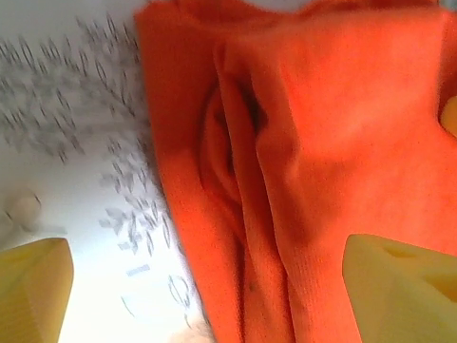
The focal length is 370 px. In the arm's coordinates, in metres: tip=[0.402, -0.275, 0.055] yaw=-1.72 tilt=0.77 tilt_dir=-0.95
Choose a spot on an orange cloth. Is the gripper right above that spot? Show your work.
Orange cloth: pixel (342, 145)
Going straight down, the gripper lands at: (147, 227)
Offset right in the image ≈ 0.057 m
Offset up in the image ≈ 0.026 m
Image right, in the arm's axes = (cos(yaw), sin(yaw)) = (cos(-1.72), sin(-1.72)) = (-0.149, -0.989)
Image up, in the arm's axes = (-sin(yaw), cos(yaw)) = (0.989, -0.149)
Move = offset right · image right + offset up · image up = 0.057 · (-0.149, -0.989) + 0.026 · (0.989, -0.149) = (0.017, -0.060) m
New position = tip + move = (0.402, -0.275) + (0.017, -0.060) = (0.419, -0.335) m
Distance to move = √(0.017² + (-0.060)²) = 0.062 m
Lined up (within 0.02 m)? 0.062 ≥ 0.02, so no
